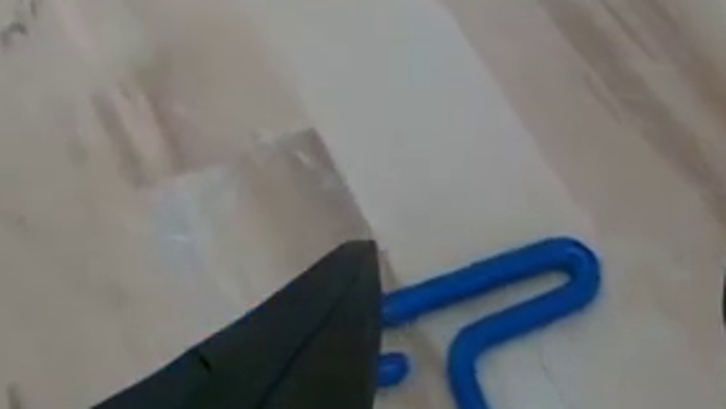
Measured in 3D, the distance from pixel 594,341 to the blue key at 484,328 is 0.025 m.
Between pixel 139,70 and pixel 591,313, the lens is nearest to pixel 591,313.
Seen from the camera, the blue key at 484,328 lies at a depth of 0.173 m.
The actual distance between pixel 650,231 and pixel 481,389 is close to 0.056 m.
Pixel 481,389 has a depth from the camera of 0.170 m.
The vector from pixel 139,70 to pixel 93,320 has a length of 0.064 m.
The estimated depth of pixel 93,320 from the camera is 0.176 m.
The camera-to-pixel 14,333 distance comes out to 0.175 m.
